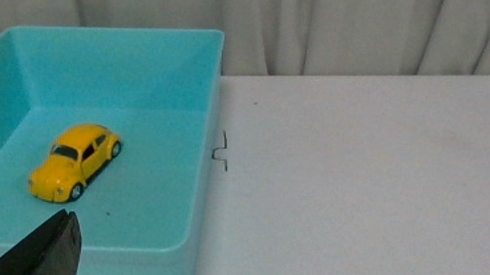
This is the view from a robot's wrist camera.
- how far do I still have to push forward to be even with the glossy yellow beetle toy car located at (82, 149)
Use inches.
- Approx. 12.2 in.
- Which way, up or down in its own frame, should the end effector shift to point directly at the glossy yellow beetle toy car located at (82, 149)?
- Move the gripper down.
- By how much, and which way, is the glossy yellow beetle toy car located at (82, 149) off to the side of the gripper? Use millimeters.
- Just about 145 mm to the left.
